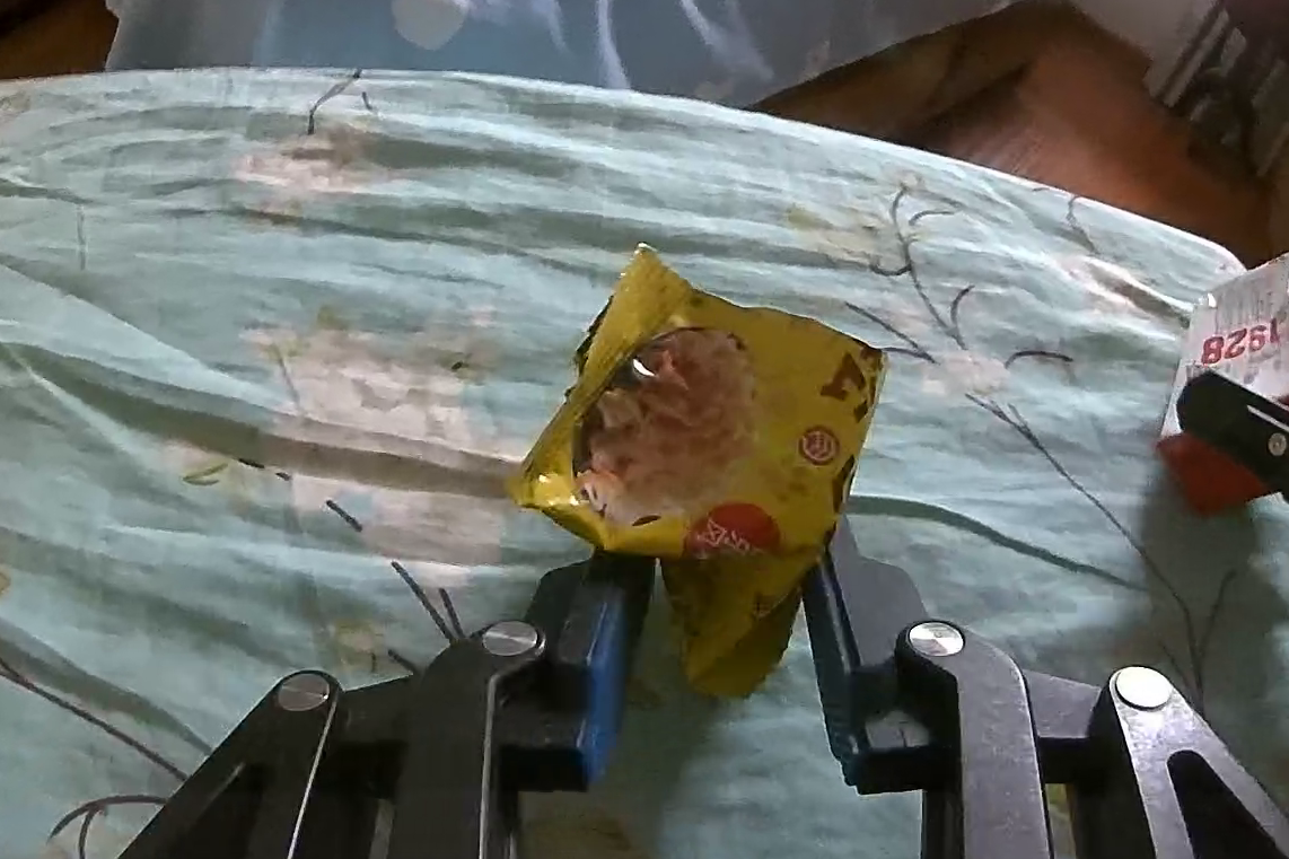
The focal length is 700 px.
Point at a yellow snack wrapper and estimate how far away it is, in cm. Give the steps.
Pixel: (704, 439)
Edges: (553, 417), (828, 536)
Apparent size = √((828 - 553)² + (536 - 417)²) = 300 px
True size ≈ 4.3 cm
Distance = focal length · true size / apparent size = 700 · 4.3 / 300 = 10.0 cm
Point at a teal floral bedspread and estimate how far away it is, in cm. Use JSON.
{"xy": [209, 358], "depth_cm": 12.9}
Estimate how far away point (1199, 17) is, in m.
1.673
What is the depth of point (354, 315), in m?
0.147
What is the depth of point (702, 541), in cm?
9.5
